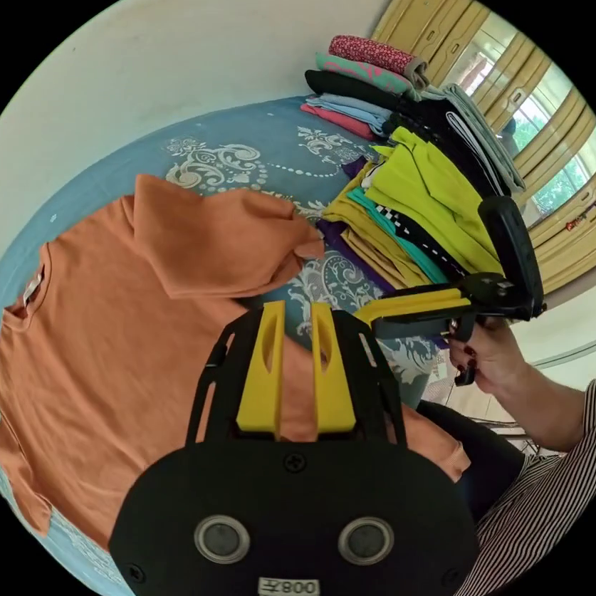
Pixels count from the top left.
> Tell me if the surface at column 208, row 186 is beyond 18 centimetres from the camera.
Yes
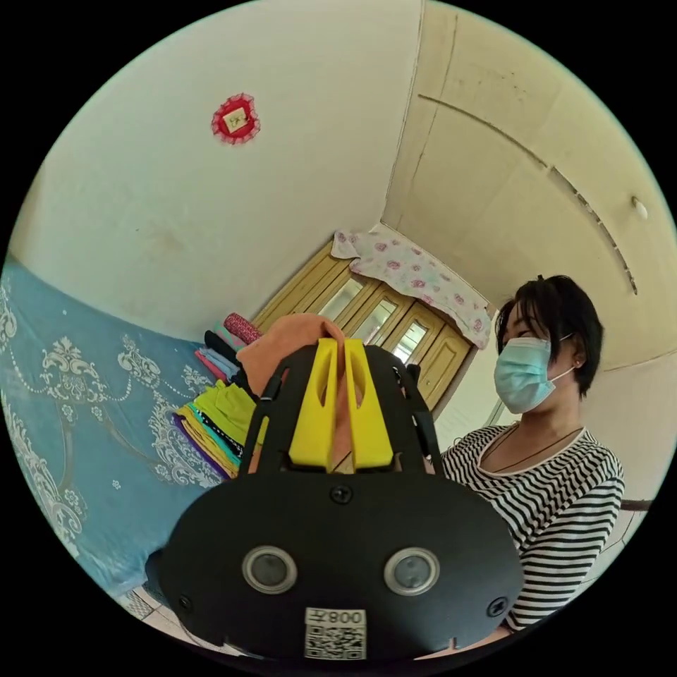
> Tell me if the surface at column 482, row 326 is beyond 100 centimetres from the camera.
Yes
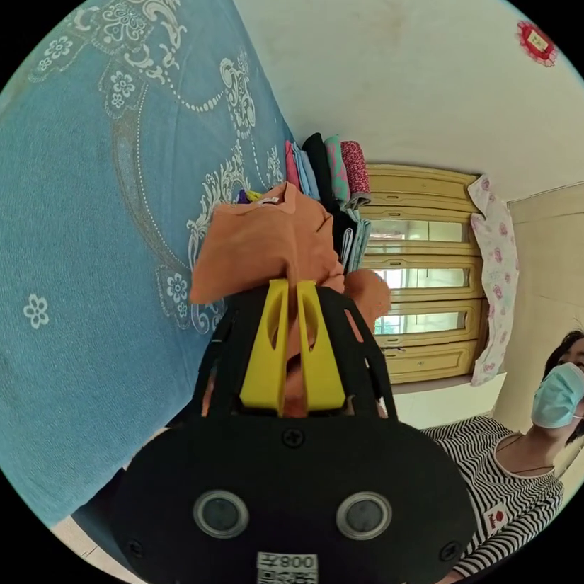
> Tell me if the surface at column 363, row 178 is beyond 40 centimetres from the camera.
Yes
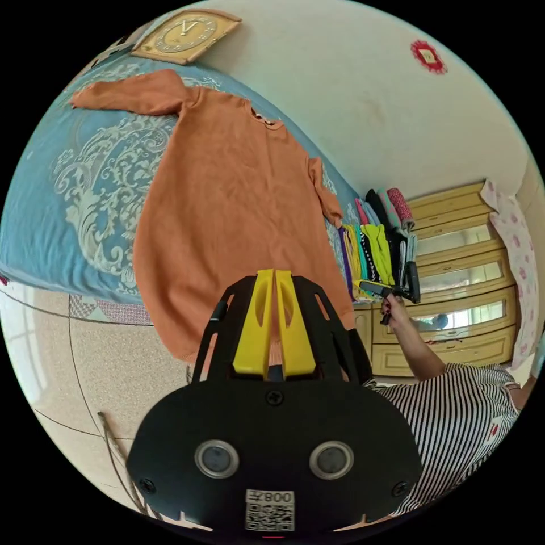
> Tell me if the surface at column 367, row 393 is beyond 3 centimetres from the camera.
Yes
